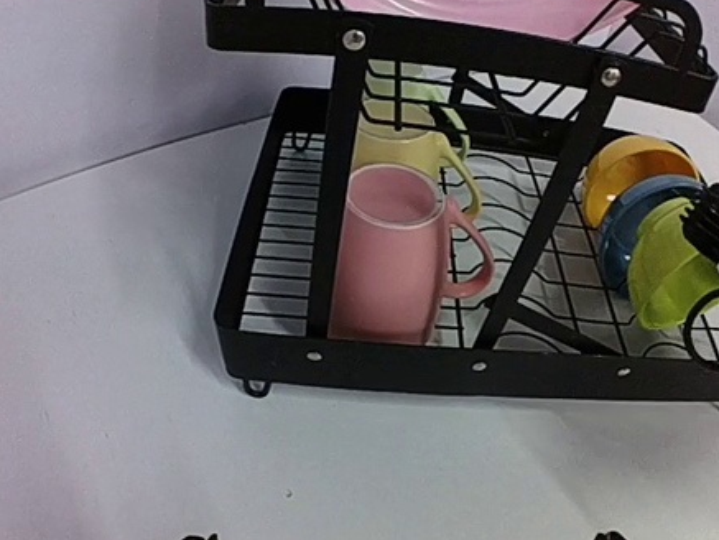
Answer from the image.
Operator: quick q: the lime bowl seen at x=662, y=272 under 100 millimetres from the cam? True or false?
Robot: false
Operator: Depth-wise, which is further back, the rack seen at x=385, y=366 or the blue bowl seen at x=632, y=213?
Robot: My answer is the blue bowl.
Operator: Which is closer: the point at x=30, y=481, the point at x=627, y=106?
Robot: The point at x=30, y=481 sits closer.
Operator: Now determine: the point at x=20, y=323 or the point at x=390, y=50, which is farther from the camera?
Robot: The farther one is the point at x=20, y=323.
